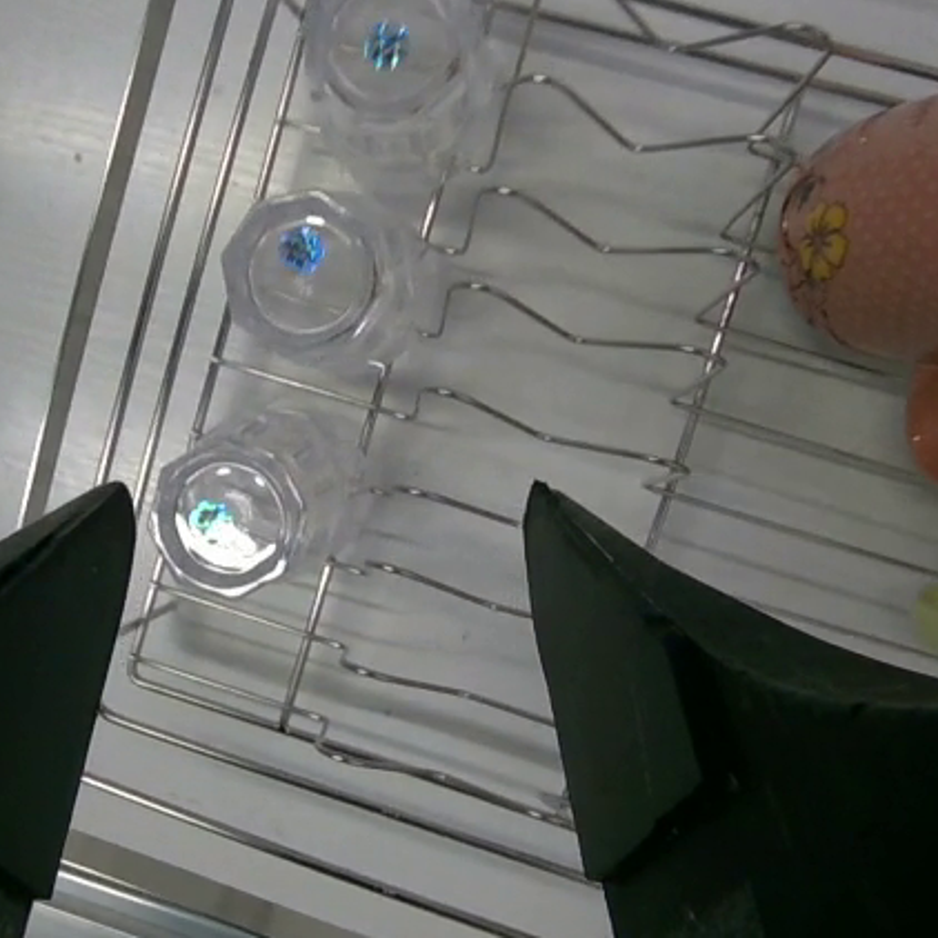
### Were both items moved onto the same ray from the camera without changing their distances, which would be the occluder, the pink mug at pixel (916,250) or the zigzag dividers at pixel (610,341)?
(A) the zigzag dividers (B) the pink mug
(B)

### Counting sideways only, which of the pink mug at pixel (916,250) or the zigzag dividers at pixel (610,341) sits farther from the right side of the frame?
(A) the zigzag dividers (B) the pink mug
(A)

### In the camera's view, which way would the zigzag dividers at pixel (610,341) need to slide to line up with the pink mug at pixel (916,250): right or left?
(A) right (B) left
(A)

